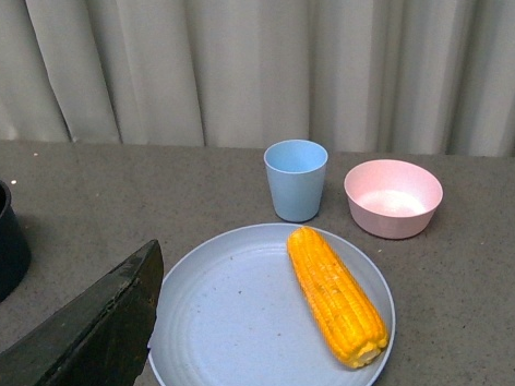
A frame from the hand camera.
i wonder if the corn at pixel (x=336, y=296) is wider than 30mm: yep
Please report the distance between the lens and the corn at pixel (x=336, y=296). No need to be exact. About 384mm.
